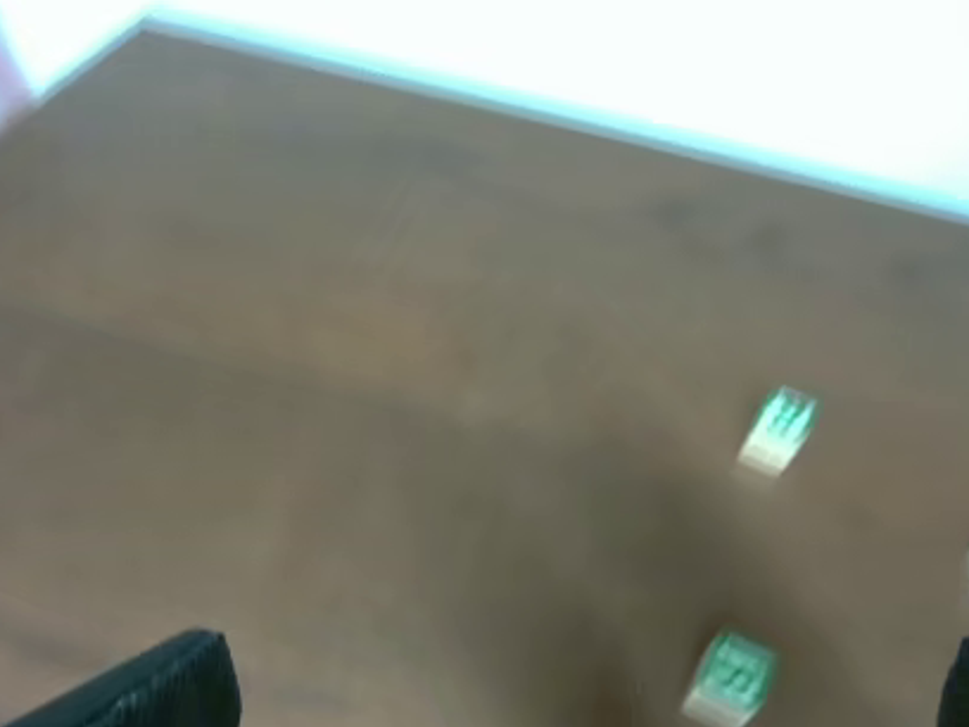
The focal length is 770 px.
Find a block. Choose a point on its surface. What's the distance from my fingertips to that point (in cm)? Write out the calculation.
Where the fingertips would meet: at (575, 673), depth ≈ 9.5 cm
Block: at (737, 664), depth ≈ 36.9 cm
Forward = object depth - fingertip depth = 36.9 - 9.5 = 27.4 cm
Right of the fingertips ≈ 7.5 cm
Down from the fingertips ≈ 9.3 cm
Total distance = √(forward² + right² + down²) = √(27.4² + 7.5² + 9.3²) = 29.9 cm
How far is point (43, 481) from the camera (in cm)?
41.5
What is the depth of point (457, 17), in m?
0.674
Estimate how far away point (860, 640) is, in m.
0.417
